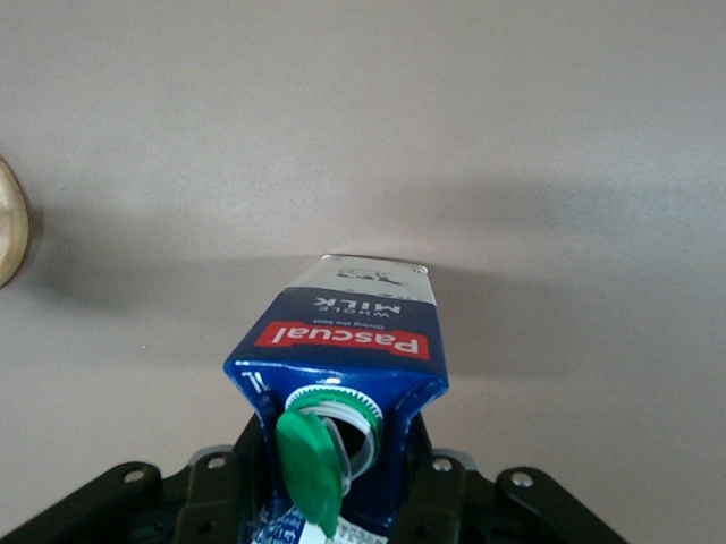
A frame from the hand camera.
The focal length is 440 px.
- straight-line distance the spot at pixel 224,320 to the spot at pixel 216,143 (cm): 13.0
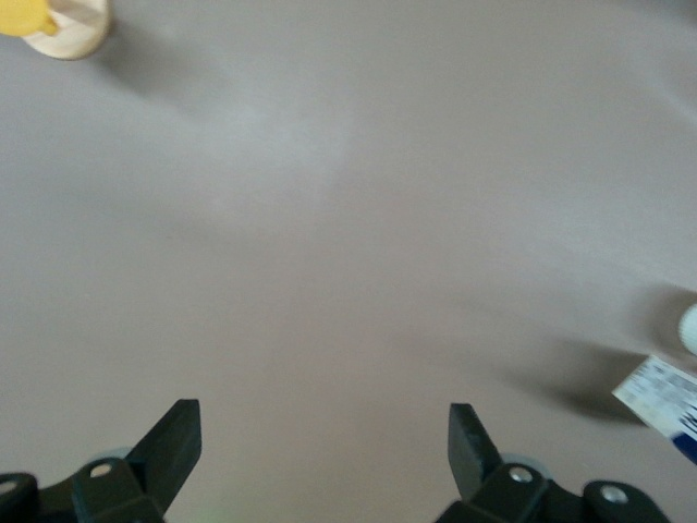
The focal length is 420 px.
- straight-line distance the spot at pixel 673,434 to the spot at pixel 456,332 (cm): 25.8
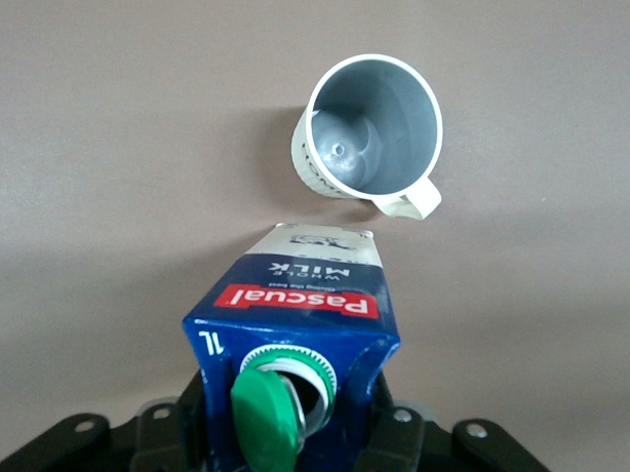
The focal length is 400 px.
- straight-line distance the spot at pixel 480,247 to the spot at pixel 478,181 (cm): 5.9
